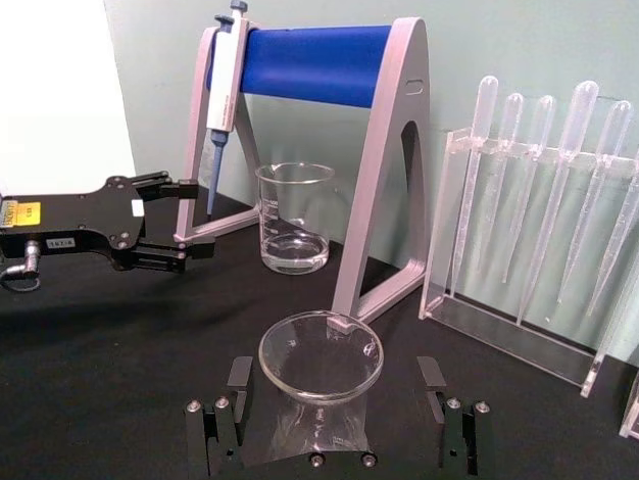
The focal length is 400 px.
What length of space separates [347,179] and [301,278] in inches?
5.89

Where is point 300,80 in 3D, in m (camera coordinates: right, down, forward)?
(-0.019, -0.158, 0.396)

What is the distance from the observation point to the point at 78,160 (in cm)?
91.9

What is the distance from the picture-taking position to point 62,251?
0.298m

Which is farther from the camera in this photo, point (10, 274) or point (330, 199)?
point (330, 199)

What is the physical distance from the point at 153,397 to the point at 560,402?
1.045ft

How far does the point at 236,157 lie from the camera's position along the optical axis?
686 millimetres

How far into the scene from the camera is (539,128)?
306 millimetres

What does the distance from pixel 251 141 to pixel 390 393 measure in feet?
1.303

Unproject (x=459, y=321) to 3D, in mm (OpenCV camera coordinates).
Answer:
(139, 81, 399)

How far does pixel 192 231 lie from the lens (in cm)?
55.6

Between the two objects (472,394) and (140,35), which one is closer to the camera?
(472,394)

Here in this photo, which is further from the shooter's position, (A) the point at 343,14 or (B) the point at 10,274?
(A) the point at 343,14

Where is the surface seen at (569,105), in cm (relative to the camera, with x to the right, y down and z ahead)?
(18.2, -9.8, 29.2)

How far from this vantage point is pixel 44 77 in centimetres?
82.3

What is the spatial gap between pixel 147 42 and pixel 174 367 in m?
0.698

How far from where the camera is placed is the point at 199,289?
0.451 metres

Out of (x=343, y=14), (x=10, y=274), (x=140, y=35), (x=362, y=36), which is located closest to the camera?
(x=10, y=274)

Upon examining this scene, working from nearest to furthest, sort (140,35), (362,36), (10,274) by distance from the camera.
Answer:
(10,274) → (362,36) → (140,35)

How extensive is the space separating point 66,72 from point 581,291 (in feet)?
3.284

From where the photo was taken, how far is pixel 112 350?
358 millimetres

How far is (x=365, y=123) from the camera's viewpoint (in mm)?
484

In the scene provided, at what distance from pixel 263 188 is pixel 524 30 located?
28.7 centimetres
